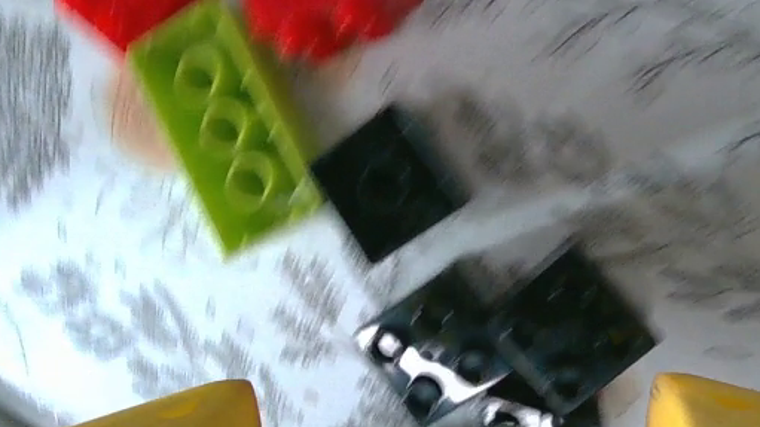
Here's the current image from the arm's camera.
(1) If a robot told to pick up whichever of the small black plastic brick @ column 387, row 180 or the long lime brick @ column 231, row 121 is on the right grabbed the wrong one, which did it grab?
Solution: the long lime brick
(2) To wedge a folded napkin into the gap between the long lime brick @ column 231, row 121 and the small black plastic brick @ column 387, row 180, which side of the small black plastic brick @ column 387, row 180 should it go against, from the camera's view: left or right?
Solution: left
